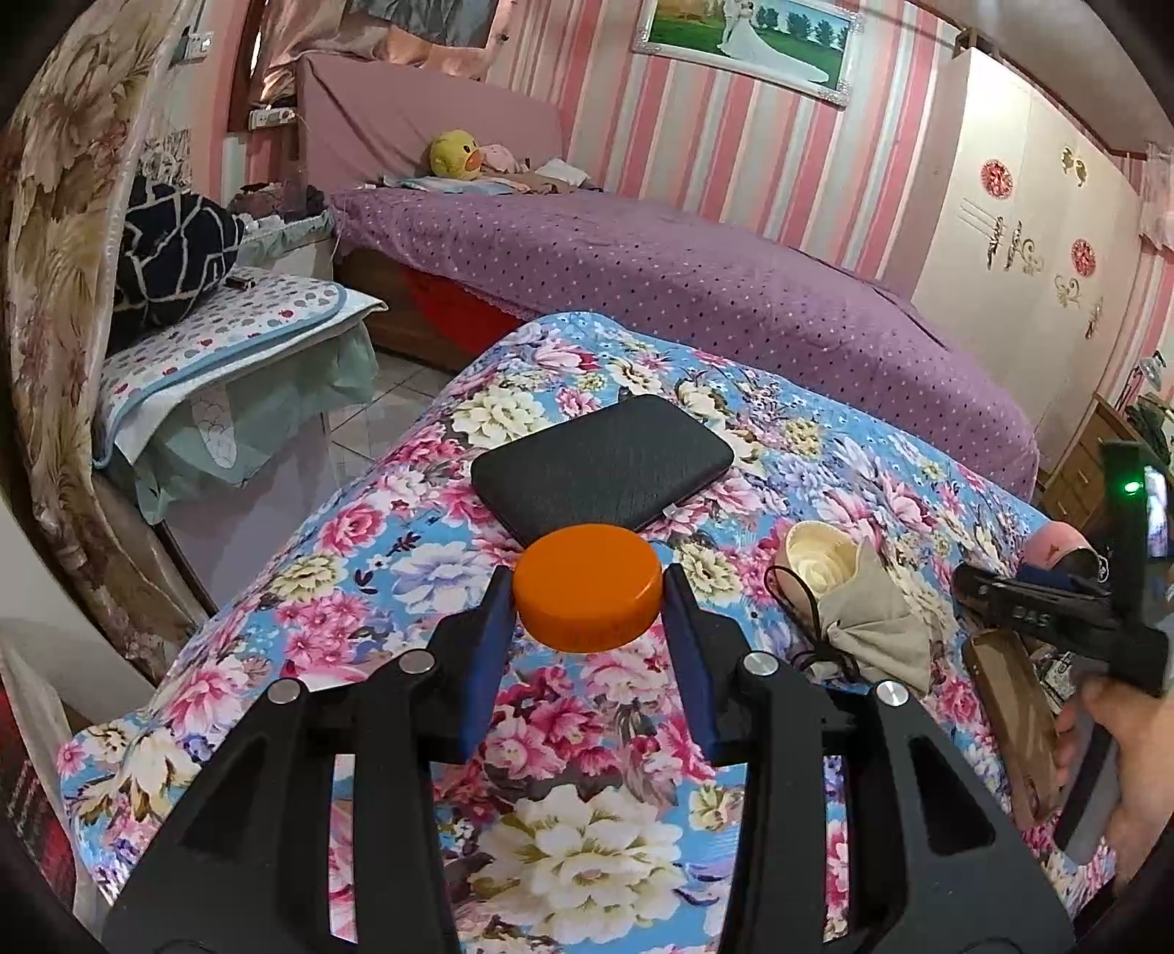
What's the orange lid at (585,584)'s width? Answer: My estimate is 0.037 meters.
